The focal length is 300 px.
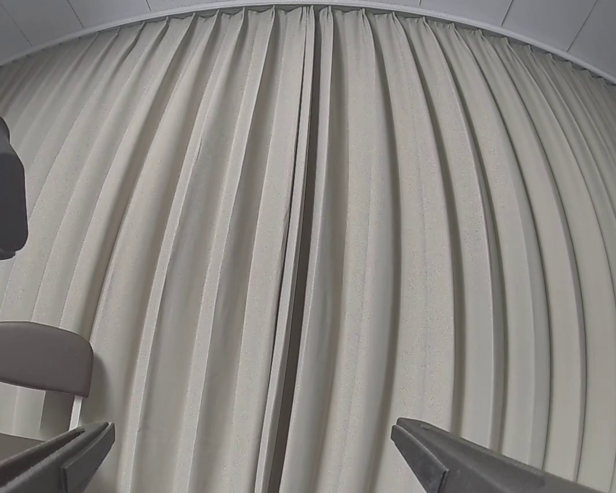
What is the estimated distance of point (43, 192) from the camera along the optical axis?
1068mm

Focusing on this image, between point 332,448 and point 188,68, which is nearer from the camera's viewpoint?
point 332,448

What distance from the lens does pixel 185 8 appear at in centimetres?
162.8

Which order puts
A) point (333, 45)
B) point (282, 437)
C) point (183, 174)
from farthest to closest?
point (333, 45), point (183, 174), point (282, 437)

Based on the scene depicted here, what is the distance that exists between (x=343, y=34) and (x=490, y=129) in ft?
3.094

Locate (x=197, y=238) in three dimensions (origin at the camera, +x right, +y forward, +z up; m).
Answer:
(-0.396, 1.037, 0.033)

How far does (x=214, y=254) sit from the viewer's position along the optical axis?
983 millimetres

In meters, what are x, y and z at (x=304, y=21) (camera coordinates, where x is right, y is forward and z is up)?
(0.029, 1.570, 1.319)

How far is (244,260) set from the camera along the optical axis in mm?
1009

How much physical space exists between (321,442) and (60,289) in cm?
112.9

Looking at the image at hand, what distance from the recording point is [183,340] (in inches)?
35.95

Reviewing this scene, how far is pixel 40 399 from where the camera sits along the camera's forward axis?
2.543 ft

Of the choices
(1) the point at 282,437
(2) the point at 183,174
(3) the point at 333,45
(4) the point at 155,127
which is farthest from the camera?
(3) the point at 333,45

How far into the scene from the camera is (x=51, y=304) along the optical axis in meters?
0.895

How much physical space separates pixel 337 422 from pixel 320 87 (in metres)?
1.341

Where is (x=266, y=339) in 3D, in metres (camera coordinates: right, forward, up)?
(-0.120, 0.872, -0.279)

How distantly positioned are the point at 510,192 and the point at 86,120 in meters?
2.009

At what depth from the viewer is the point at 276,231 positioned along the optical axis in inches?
40.19

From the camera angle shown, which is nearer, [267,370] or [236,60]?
[267,370]

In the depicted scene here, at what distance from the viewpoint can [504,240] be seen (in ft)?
3.467

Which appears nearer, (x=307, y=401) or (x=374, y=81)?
(x=307, y=401)

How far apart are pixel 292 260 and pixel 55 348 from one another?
0.819 metres

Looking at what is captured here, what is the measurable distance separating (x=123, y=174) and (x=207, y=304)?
0.703 meters
